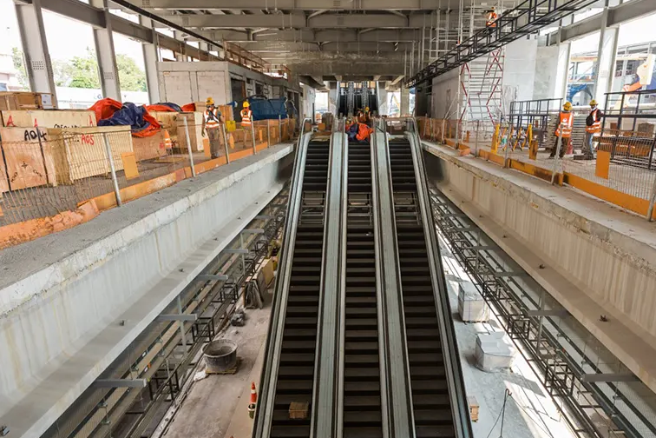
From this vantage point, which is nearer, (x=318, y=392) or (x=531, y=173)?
(x=318, y=392)

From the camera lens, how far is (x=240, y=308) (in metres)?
14.3

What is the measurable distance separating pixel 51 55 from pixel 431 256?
16.6 metres

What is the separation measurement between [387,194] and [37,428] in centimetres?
908

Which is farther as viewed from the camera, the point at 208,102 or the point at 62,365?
the point at 208,102

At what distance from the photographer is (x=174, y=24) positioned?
1998 centimetres

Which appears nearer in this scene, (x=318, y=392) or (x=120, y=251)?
(x=120, y=251)

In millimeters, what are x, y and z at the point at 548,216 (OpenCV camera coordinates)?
(3315, -28, 5937)

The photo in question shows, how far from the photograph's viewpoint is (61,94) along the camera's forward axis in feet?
99.8

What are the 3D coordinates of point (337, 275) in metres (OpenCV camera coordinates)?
(0.24, 1.21, 8.69)

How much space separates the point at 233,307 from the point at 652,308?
984cm

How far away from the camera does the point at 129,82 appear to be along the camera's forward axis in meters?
38.9

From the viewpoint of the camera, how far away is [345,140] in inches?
561

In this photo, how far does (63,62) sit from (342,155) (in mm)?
34828

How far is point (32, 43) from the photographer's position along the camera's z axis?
15.8 m

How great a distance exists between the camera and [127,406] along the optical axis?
5606mm

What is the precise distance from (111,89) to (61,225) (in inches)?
707

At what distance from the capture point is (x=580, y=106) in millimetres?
20738

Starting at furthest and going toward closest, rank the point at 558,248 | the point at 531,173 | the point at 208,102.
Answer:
the point at 208,102 → the point at 531,173 → the point at 558,248

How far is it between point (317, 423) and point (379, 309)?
2.49 m

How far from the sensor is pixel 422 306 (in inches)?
324

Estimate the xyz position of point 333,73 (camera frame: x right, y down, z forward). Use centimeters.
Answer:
(53, -1006, 2947)

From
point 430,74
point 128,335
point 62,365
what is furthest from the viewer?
point 430,74
